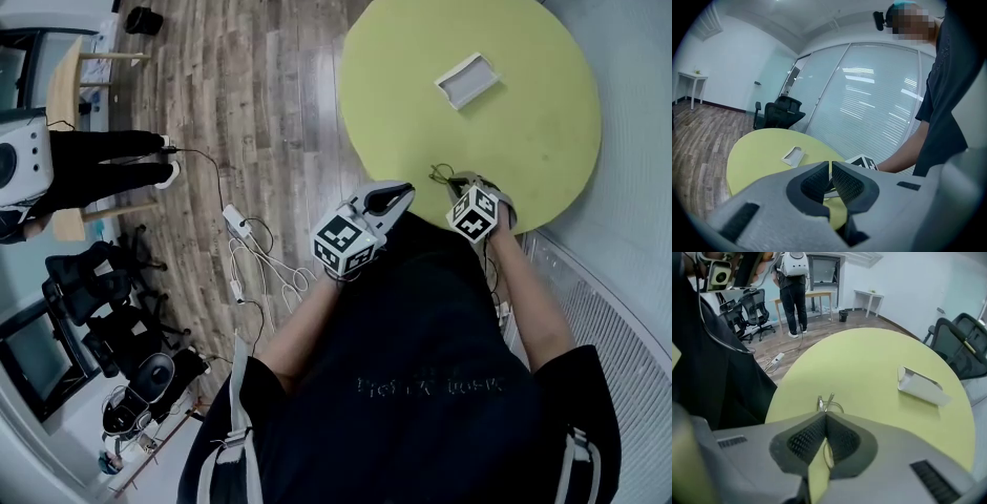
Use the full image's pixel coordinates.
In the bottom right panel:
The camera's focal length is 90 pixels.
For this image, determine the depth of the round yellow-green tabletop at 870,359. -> 26.6cm.
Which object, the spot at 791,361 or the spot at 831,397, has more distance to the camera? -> The spot at 791,361.
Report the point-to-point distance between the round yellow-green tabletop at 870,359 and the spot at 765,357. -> 154.9cm.
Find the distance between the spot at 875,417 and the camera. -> 17.5cm.
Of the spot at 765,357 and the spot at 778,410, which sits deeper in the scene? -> The spot at 765,357.
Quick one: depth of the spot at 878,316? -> 233.8cm.
